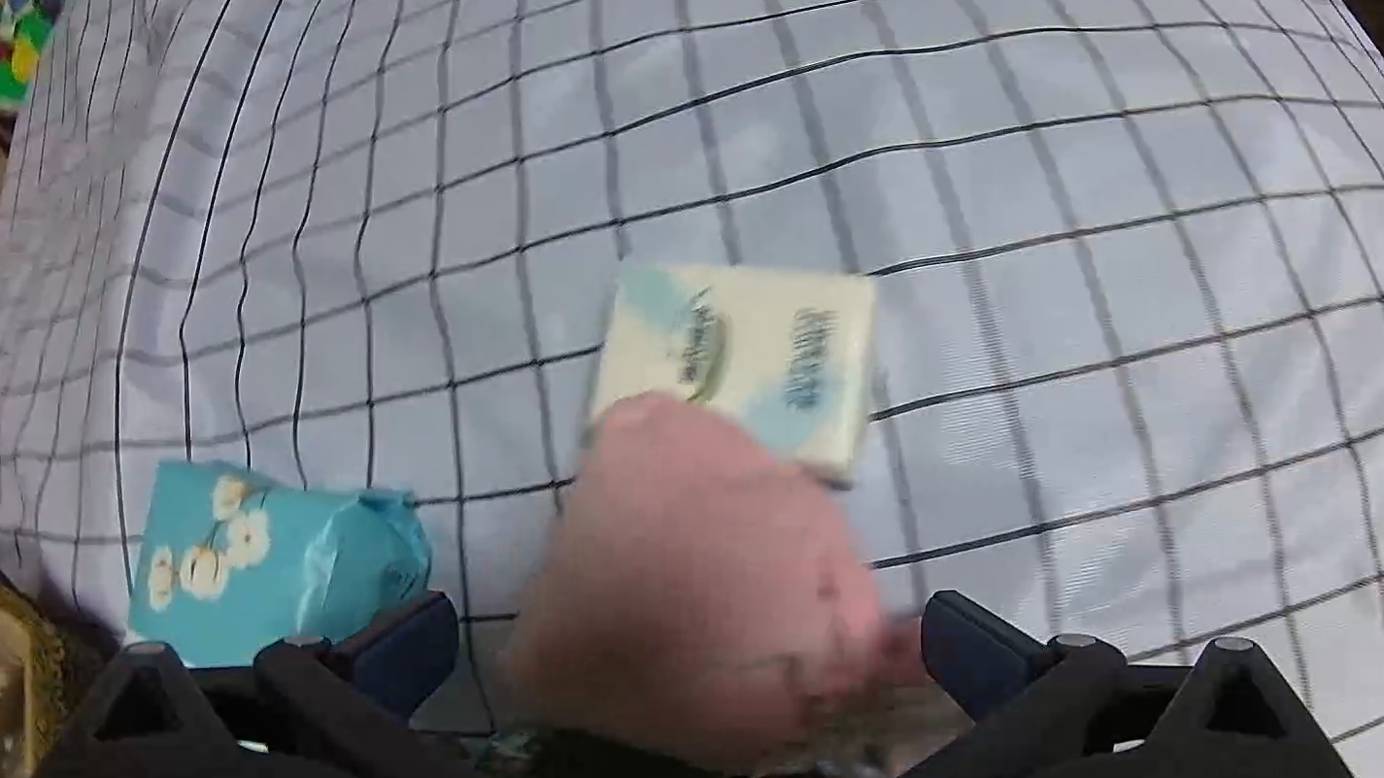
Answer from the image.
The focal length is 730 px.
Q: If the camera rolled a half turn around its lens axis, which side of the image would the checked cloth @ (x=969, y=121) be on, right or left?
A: Left.
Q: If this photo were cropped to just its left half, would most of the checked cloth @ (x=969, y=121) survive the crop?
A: No.
